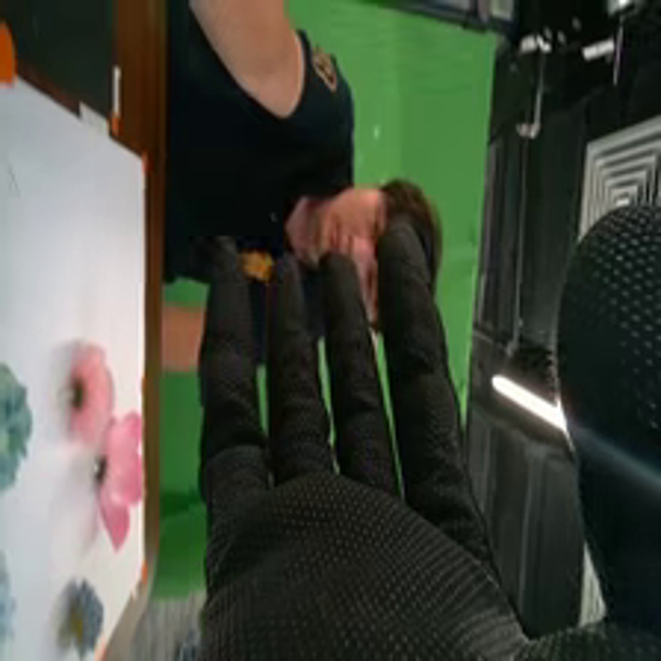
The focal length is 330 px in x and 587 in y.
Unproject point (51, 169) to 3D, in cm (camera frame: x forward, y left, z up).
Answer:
(24.4, 20.8, 6.6)

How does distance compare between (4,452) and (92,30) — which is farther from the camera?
(92,30)

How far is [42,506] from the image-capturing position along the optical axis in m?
0.25

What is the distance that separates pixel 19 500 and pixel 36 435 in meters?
0.03

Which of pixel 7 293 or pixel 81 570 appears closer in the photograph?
pixel 7 293

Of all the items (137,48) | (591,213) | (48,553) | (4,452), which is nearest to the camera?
(4,452)

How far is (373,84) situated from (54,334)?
136.5cm

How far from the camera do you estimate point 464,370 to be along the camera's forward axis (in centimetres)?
152.0

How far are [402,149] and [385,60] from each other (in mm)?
222

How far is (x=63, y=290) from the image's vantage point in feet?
0.86

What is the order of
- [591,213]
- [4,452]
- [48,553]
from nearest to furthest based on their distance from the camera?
[4,452]
[48,553]
[591,213]

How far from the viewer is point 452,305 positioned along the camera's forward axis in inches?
59.05

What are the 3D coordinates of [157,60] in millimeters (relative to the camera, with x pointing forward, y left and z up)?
(421, 224, 192)

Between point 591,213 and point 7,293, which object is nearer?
point 7,293

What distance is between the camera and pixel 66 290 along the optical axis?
0.27 metres

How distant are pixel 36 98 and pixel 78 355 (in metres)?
0.12

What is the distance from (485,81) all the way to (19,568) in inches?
66.47

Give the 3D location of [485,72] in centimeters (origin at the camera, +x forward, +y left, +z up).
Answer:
(147.1, -67.4, 64.0)

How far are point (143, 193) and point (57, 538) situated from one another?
0.23 m

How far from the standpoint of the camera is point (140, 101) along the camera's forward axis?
0.38 metres

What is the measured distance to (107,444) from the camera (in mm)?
319

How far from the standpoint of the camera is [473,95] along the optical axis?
1.47 metres

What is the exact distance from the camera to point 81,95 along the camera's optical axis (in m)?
0.27
